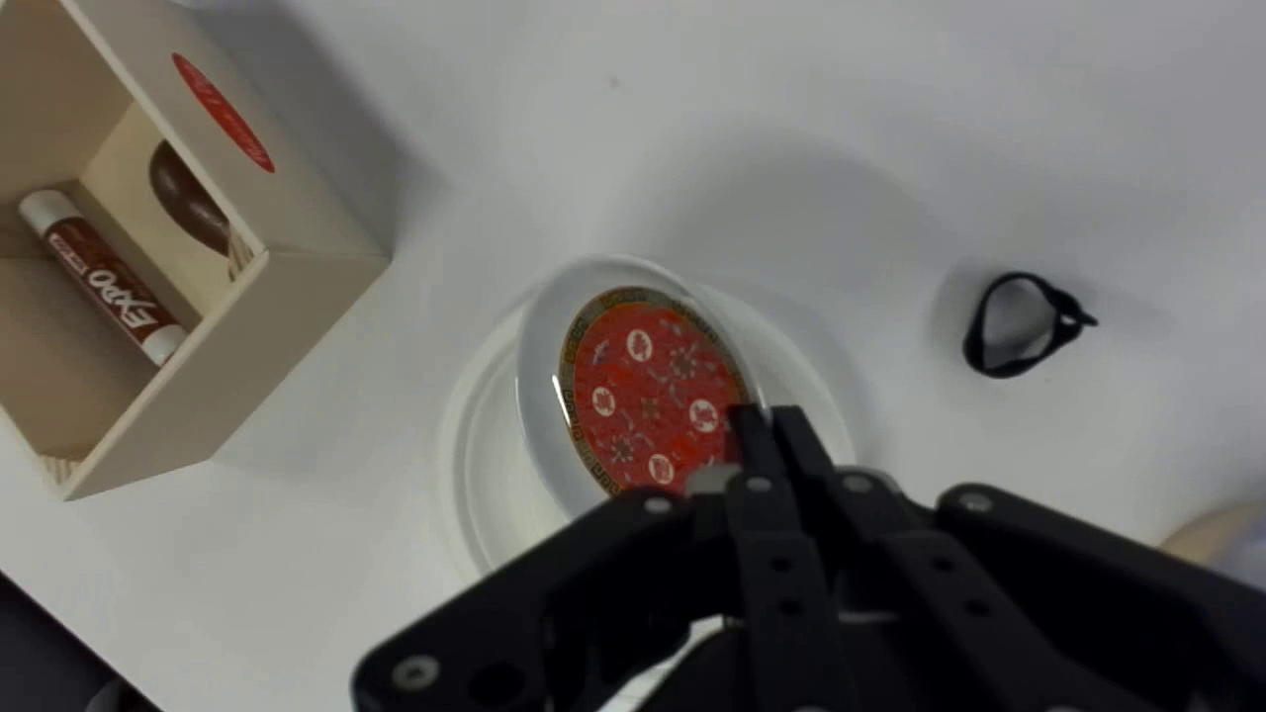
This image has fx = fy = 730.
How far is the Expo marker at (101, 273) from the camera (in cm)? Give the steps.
True span ≈ 1.9 cm
Endpoints: (82, 290), (120, 257)
Span in the image = √((120 - 82)² + (290 - 257)²) = 50 px
Depth = focal length · true span / span in the image = 730 · 1.9 / 50 = 27.7 cm
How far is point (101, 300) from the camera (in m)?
0.292
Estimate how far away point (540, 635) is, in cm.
9.3
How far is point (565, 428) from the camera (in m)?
0.226
